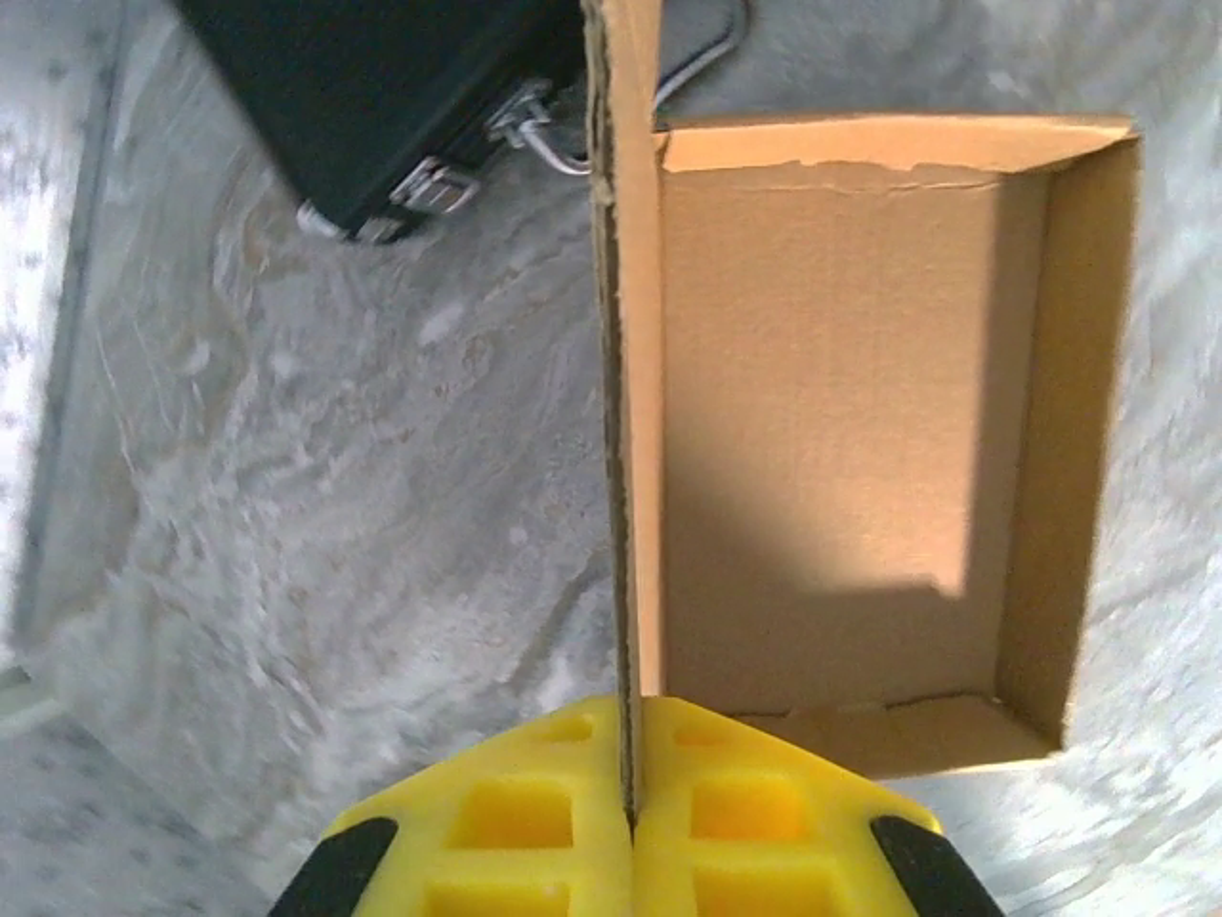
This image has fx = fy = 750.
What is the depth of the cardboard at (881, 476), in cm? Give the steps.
Actual size ≈ 22.2 cm
Endpoints: (863, 115), (897, 775)
Size in the image = √((897 - 863)² + (775 - 115)²) = 661 px
Depth = focal length · actual size / size in the image = 750 · 22.2 / 661 = 25.2 cm
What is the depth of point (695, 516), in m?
0.285
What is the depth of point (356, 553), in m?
0.430
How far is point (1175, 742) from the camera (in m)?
0.286
